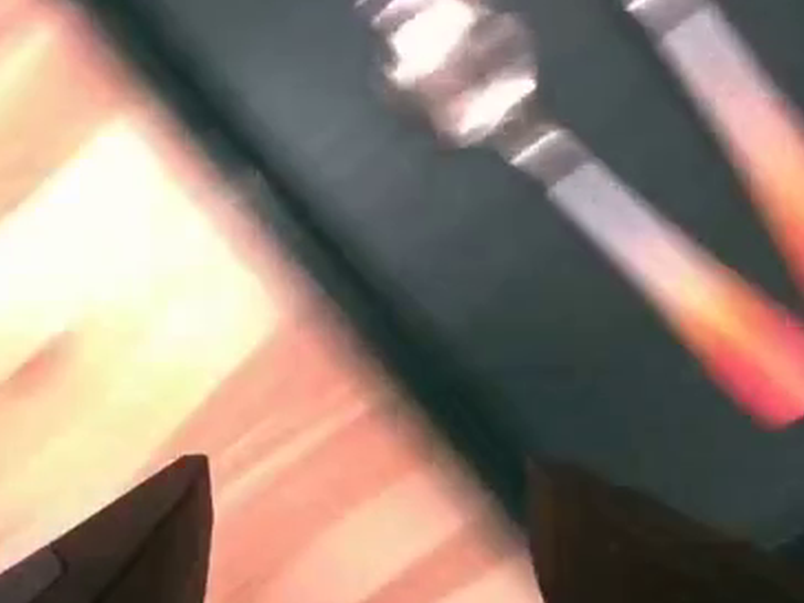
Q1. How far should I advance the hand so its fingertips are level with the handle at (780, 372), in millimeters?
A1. approx. 105 millimeters

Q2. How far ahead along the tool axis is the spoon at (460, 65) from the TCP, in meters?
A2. approx. 0.151 meters

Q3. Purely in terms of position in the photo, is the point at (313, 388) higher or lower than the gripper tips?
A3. higher

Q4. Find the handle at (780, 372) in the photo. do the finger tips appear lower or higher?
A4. lower

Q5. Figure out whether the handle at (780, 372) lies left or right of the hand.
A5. right

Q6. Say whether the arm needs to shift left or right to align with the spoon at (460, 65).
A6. right

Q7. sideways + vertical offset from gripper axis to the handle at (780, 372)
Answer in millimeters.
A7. right by 136 millimeters and down by 21 millimeters

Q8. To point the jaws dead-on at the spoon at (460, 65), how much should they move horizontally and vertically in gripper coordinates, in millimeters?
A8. right by 41 millimeters and up by 67 millimeters

